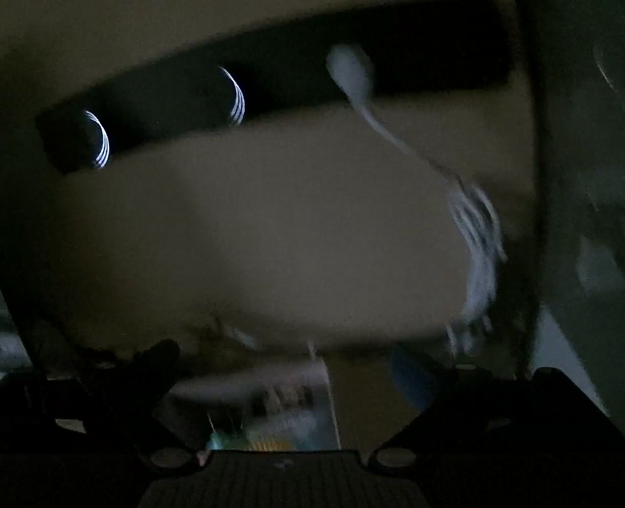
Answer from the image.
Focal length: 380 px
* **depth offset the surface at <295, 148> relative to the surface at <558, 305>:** 85 mm
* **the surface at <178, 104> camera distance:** 321 mm
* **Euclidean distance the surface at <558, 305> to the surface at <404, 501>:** 278 mm
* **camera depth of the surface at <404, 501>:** 46 mm
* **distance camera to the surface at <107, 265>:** 416 mm
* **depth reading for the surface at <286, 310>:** 418 mm
